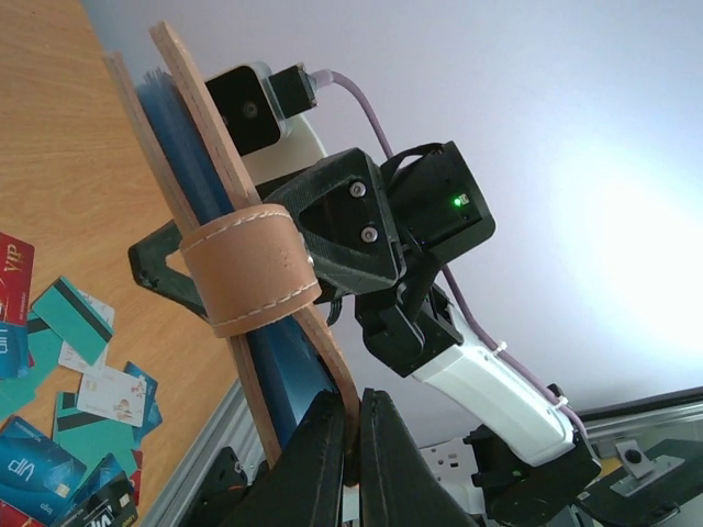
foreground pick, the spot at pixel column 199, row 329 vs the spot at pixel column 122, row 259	spot at pixel column 122, row 259
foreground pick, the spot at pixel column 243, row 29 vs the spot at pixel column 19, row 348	spot at pixel column 19, row 348
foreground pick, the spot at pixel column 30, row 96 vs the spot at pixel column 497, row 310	spot at pixel column 30, row 96
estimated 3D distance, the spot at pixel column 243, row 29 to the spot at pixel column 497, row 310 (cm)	60
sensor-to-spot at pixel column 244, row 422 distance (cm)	68
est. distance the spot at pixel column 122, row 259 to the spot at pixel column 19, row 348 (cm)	18
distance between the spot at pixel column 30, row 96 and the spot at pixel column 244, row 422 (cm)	52
